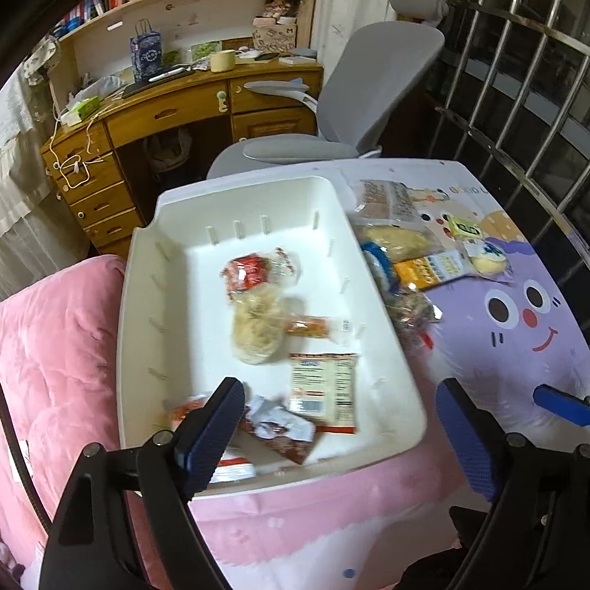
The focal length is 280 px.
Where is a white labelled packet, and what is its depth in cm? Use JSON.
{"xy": [325, 385], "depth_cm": 27.3}
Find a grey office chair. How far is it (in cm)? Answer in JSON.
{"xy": [361, 104], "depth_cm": 57.2}
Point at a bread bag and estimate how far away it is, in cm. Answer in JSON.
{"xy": [388, 200], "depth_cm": 36.5}
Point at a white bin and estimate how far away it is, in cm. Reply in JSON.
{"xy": [156, 290], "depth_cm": 29.5}
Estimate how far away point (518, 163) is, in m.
0.51
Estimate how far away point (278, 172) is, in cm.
45.9
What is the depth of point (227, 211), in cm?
32.5
